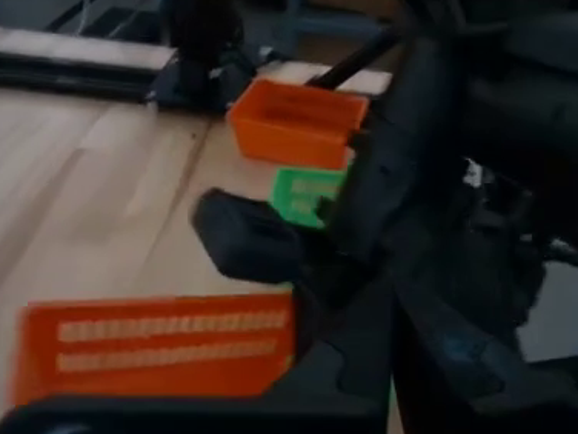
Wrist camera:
the spot at (x=246, y=148) observed depth = 62.9 cm
3D distance between the spot at (x=96, y=265) and the spot at (x=434, y=311) = 46.4 cm
measured depth of the spot at (x=96, y=265) = 49.9 cm
camera depth of the spot at (x=69, y=191) = 58.1 cm
the spot at (x=205, y=143) camera range = 66.0 cm
the spot at (x=268, y=247) camera depth = 22.0 cm
